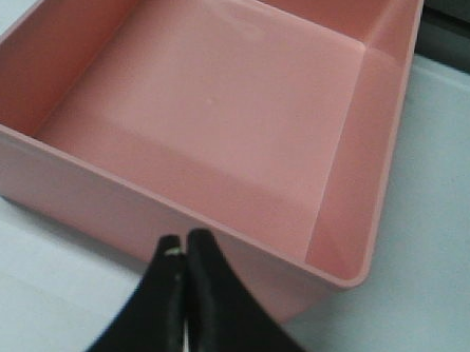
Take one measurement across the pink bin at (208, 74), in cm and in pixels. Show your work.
True size ≈ 23.7 cm
Edge pixels: (39, 0), (391, 155)
Apparent size = sqrt((391 - 39)^2 + (155 - 0)^2) = 385 px
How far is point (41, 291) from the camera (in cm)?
32.4
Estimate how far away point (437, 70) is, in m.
0.513
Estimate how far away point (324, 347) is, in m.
0.333
